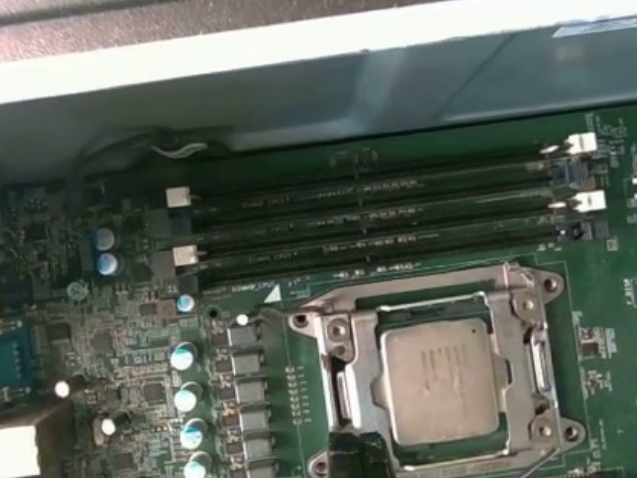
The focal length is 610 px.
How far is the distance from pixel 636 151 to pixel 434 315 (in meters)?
0.099

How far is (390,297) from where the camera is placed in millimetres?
225

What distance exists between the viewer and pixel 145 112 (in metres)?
0.164

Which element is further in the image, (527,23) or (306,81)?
(306,81)

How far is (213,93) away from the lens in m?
0.160

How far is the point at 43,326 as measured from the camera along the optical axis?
0.227 m

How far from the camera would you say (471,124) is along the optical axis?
215mm

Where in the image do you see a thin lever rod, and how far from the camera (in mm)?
(521, 477), 224 mm

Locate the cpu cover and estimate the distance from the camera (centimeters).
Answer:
(529, 358), 22.1 centimeters

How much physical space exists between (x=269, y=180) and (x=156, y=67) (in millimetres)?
148

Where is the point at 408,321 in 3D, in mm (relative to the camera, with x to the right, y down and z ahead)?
(33, 30, 221)

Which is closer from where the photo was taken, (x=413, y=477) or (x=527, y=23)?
(x=527, y=23)

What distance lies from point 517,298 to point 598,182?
5.5 centimetres

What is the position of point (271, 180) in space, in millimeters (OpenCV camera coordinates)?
(-18, -22, 226)

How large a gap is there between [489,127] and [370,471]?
0.460 ft

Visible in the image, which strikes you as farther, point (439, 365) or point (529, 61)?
point (439, 365)

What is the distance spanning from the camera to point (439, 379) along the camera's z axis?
0.716ft

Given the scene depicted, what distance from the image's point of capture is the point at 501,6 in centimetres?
7.7

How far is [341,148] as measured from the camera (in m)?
0.226
